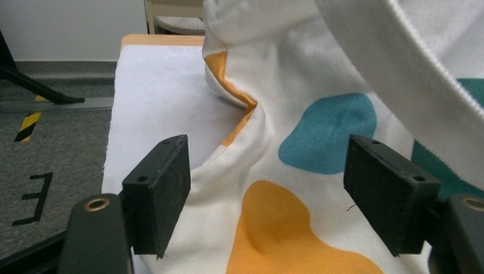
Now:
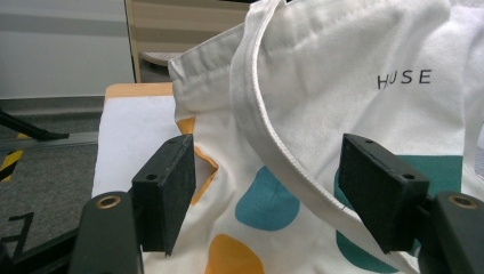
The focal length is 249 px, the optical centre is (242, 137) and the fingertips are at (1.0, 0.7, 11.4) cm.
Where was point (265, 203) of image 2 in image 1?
[323, 140]
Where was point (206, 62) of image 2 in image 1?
out of view
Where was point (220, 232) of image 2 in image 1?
[259, 178]
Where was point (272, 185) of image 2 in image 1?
[330, 120]
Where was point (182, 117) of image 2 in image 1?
[211, 51]
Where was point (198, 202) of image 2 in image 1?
[232, 143]
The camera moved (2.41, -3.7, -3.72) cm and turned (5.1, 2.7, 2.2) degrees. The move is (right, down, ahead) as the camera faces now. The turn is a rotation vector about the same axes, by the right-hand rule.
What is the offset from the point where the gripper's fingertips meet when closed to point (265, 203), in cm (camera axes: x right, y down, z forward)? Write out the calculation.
Same point in image 1: (323, 140)
Lens distortion: small
Corrected for the turn = (323, 140) rotated by (-5.1, -2.7, -2.2) degrees = (311, 159)
Disparity in x = 311 − 265 = 46 px
Pixels from centre = 311 − 242 = 69 px
Depth = (focal length × move right − pixels from centre × move ahead) / disparity = (249 × 2.41 − 69 × (-3.72)) / 46 = (600.09 − (-256.68)) / 46 = 856.77 / 46 = 18.6 cm
Right of the camera = (x − centre x) × depth / focal length = (265 − 242) × 18.6 / 249 = 1.7 cm
Down from the camera = (y − centre y) × depth / focal length = (203 − 137) × 18.6 / 249 = 4.9 cm
From the fingertips = (right, down, depth) − fingertips = (1.7, 4.9, 18.6) − (1.0, 0.7, 11.4) = (0.7, 4.2, 7.2) cm
If I closed now, would that point be between the fingertips? no
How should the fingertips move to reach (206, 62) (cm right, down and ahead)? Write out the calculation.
Same point in image 1: out of view, so can't triangulate
Depth by eye ≈ 21.8 cm
Right of the camera = (x − centre x) × depth / focal length = (206 − 242) × 21.8 / 249 = -3.2 cm
Down from the camera = (y − centre y) × depth / focal length = (62 − 137) × 21.8 / 249 = -6.6 cm
From the fingertips = (right, down, depth) − fingertips = (-3.2, -6.6, 21.8) − (1.0, 0.7, 11.4) = (-4.2, -7.3, 10.4) cm
If I closed now, would that point be between the fingertips? no
